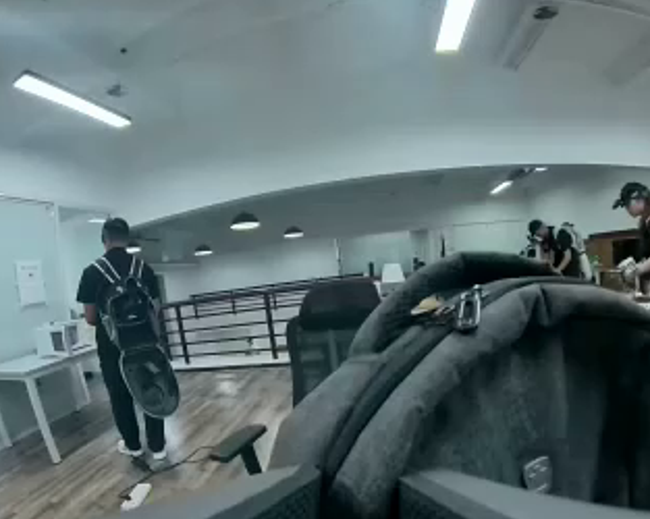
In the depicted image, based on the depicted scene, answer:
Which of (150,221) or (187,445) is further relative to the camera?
(150,221)

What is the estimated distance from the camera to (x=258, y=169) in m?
3.970

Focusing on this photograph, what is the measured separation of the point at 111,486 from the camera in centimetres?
154.5

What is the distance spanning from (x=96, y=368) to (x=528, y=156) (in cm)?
681.8

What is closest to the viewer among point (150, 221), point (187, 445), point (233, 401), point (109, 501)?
point (109, 501)

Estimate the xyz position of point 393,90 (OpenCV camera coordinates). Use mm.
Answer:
(791, -2075, 3601)

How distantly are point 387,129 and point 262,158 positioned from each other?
1.569 m

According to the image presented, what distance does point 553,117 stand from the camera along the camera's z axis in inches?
129.64

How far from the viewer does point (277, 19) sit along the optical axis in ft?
9.842

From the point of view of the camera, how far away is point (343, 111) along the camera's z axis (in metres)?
3.725

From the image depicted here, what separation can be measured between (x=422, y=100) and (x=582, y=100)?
2.168 metres

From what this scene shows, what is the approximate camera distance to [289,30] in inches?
124.69

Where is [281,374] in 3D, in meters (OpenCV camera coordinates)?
(-0.542, 1.375, 3.590)

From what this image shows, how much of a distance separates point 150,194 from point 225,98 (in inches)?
66.10

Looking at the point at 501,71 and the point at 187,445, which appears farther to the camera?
the point at 501,71

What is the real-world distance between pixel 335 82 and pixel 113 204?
345.1 cm

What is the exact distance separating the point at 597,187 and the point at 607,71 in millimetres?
2214

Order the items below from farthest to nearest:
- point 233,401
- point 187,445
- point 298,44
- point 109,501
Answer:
point 298,44, point 233,401, point 187,445, point 109,501

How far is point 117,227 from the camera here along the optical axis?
80.74 inches

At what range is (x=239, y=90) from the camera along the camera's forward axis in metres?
3.851

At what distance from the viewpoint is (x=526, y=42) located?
9.343ft

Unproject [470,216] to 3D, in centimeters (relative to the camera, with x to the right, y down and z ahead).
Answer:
(272.7, -86.4, 560.6)

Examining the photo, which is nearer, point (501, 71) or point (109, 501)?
point (109, 501)
